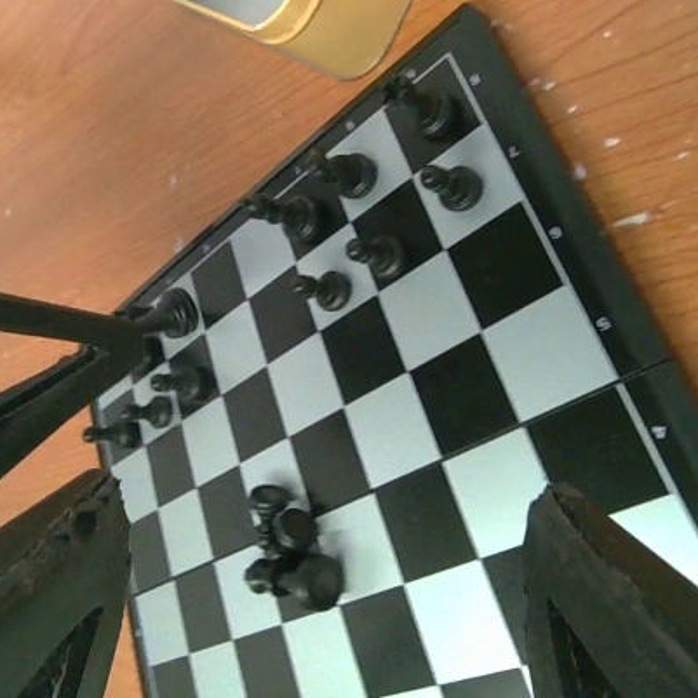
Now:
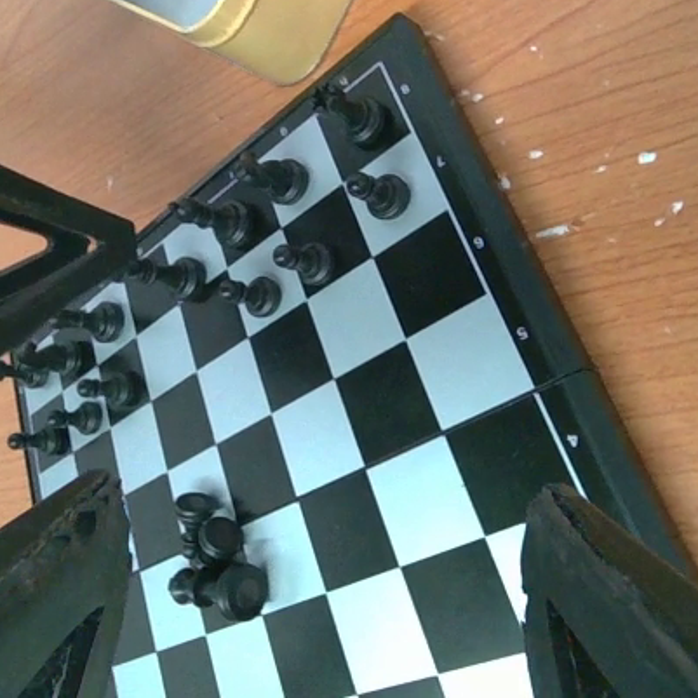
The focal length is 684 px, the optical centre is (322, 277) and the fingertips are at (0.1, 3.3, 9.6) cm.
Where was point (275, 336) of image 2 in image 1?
[346, 330]
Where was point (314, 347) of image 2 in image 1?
[386, 340]
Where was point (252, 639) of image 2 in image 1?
[329, 628]
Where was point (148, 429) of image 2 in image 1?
[220, 422]
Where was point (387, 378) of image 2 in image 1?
[462, 370]
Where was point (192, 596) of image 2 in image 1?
[269, 586]
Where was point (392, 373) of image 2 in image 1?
[467, 365]
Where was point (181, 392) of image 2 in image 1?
[252, 386]
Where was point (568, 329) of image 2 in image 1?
[650, 319]
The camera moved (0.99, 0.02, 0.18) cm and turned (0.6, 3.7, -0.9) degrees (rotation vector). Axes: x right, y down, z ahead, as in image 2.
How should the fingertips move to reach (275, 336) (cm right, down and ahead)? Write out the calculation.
Match in image 1: (346, 330)
Lens distortion: small
With the camera's turn undone = (346, 330) rotated by (-0.6, -3.7, 0.9) degrees = (301, 337)
Disparity in x = 301 - 275 = 26 px
Pixels from centre = 301 - 322 = -21 px
Depth = (focal length * move right - pixels from centre * move ahead) / disparity = (684 * 0.99 - (-21) * 0.18) / 26 = (677.16 - (-3.78)) / 26 = 680.94 / 26 = 26.2 cm
Right of the camera = (x - centre x) * depth / focal length = (275 - 322) * 26.2 / 684 = -1.8 cm
Down from the camera = (y - centre y) * depth / focal length = (336 - 277) * 26.2 / 684 = 2.3 cm
From the fingertips = (right, down, depth) - fingertips = (-1.8, 2.3, 26.2) - (0.1, 3.3, 9.6) = (-1.9, -1.0, 16.6) cm
Would closing now pinch that exact spot? no
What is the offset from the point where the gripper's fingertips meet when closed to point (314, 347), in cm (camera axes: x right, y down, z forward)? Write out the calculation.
Match in image 1: (386, 340)
Lens distortion: small
With the camera's turn undone = (386, 340) rotated by (-0.6, -3.7, 0.9) degrees = (341, 348)
Disparity in x = 341 - 314 = 27 px
Pixels from centre = 341 - 322 = 19 px
Depth = (focal length * move right - pixels from centre * move ahead) / disparity = (684 * 0.99 - 19 * 0.18) / 27 = (677.16 - 3.42) / 27 = 673.74 / 27 = 25.0 cm
Right of the camera = (x - centre x) * depth / focal length = (314 - 322) * 25.0 / 684 = -0.3 cm
Down from the camera = (y - centre y) * depth / focal length = (347 - 277) * 25.0 / 684 = 2.6 cm
From the fingertips = (right, down, depth) - fingertips = (-0.3, 2.6, 25.0) - (0.1, 3.3, 9.6) = (-0.4, -0.7, 15.4) cm
Would closing now pinch that exact spot? no
